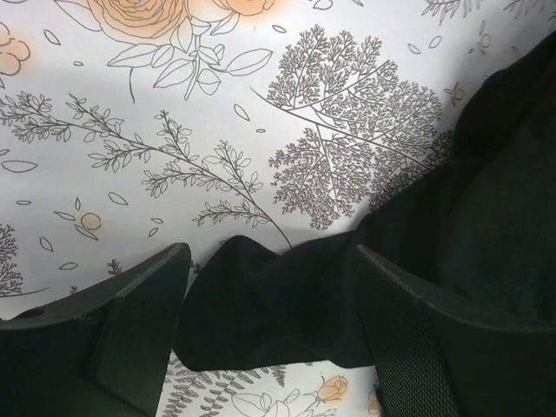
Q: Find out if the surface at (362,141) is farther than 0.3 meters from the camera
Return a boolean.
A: False
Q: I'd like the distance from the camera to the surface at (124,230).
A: 0.143 meters.
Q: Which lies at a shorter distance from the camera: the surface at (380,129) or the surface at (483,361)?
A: The surface at (483,361).
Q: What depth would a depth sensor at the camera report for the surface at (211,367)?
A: 0.159 meters.
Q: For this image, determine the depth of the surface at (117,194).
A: 0.139 meters.
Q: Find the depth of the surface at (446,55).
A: 0.164 meters.
